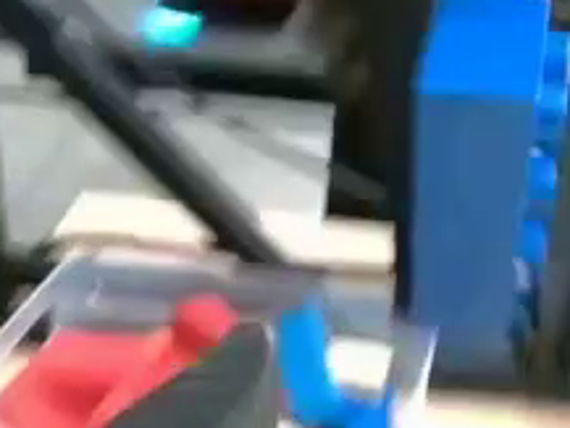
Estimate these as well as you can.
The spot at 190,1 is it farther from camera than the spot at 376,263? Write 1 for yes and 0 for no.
0
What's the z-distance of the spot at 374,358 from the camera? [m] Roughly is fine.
0.44 meters
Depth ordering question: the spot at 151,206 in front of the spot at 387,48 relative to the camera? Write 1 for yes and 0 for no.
0
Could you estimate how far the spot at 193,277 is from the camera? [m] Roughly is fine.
0.48 meters
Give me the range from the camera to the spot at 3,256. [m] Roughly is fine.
0.50 meters
